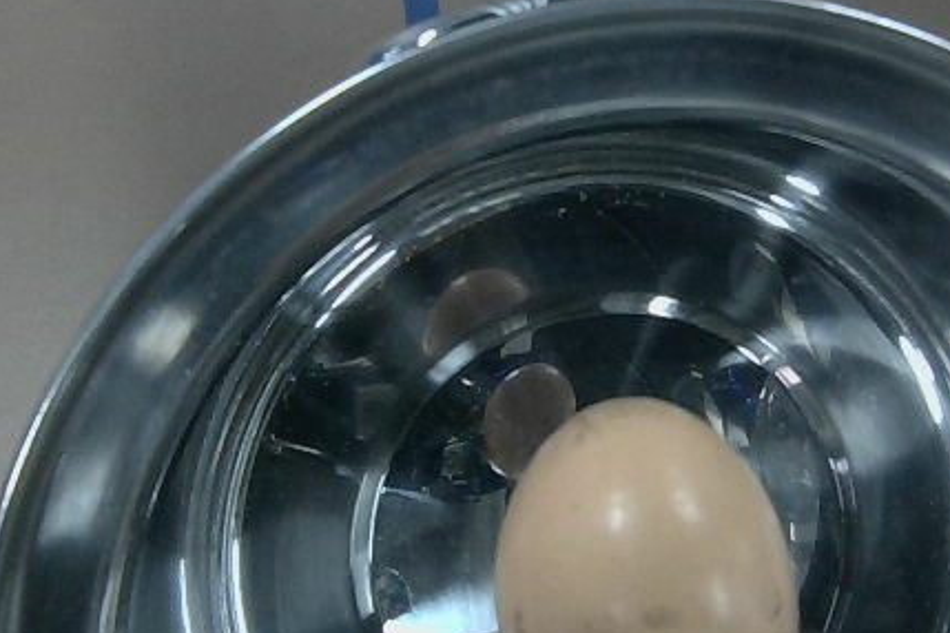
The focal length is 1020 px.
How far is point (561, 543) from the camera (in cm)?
14.5
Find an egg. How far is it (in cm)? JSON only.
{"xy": [643, 572], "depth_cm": 14.1}
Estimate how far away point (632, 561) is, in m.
0.14
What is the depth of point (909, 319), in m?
0.24
